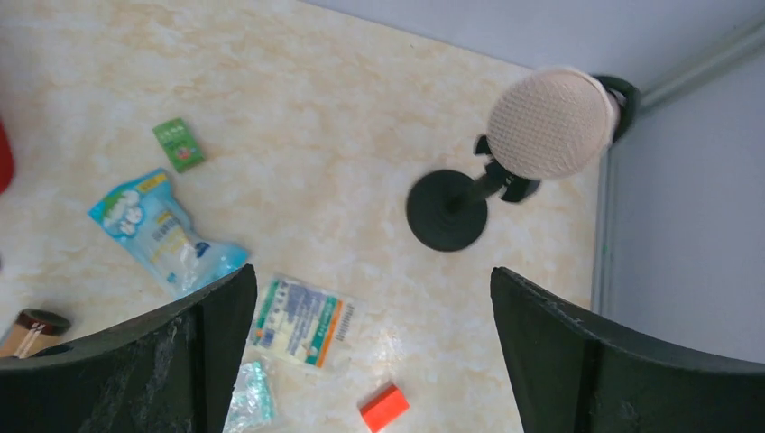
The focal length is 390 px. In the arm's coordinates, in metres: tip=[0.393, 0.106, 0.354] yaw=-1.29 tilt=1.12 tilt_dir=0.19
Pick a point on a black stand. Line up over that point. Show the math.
Black stand: at (447, 213)
Spot straight below the gripper: (325, 303)
Offset right in the picture ~ 0.150 m
Offset up in the picture ~ 0.115 m
Picture right, in the arm's axes = (cos(yaw), sin(yaw)) = (cos(-1.29), sin(-1.29)) = (0.277, -0.961)
Picture up, in the arm's axes = (-sin(yaw), cos(yaw)) = (0.961, 0.277)
Move = offset right * picture right + offset up * picture up = 0.150 * (0.277, -0.961) + 0.115 * (0.961, 0.277) = (0.152, -0.112) m
Target = tip + move = (0.393, 0.106) + (0.152, -0.112) = (0.545, -0.006) m
Distance to move = sqrt(0.152**2 + (-0.112)**2) = 0.189 m
Lined up to begin with (within 0.02 m)? 0.189 >= 0.02, so no
